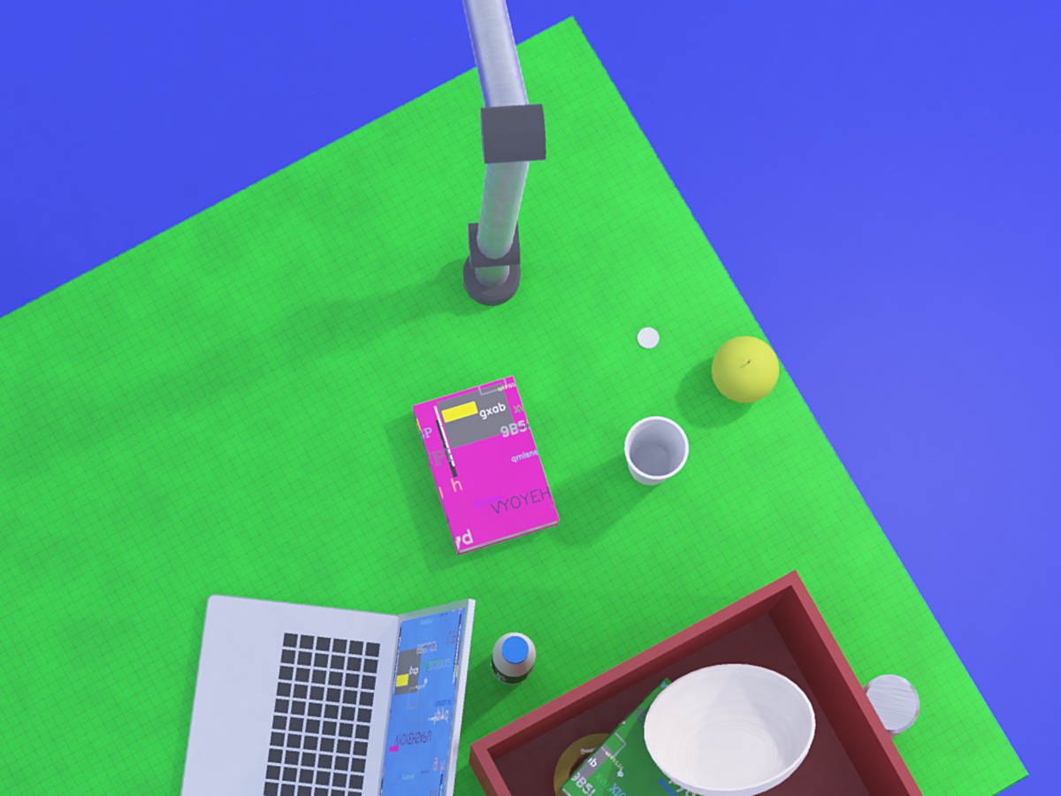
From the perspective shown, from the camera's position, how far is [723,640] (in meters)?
3.157

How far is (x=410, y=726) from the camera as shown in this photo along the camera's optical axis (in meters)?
3.041

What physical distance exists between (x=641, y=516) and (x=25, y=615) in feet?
2.370

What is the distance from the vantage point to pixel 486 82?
98.85 inches

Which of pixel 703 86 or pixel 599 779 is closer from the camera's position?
pixel 599 779

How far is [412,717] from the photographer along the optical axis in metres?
3.042

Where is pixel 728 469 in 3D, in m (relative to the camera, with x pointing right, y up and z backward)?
(0.232, -0.084, -3.204)

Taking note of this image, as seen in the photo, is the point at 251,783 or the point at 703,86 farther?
the point at 703,86

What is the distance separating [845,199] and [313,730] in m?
1.533

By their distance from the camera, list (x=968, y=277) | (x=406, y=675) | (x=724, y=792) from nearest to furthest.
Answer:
(x=724, y=792), (x=406, y=675), (x=968, y=277)

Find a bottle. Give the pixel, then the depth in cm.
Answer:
(513,658), 301.1 cm

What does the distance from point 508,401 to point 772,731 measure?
0.510m

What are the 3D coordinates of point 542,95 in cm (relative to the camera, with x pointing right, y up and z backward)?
(1.4, 36.6, -329.8)

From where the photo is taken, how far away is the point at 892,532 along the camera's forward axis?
414.7cm

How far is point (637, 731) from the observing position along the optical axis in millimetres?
2965

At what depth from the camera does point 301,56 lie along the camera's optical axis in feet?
14.048

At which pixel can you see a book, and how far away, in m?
[485,465], 3.164 m

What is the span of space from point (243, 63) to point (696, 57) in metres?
0.713

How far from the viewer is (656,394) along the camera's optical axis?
3.221 m
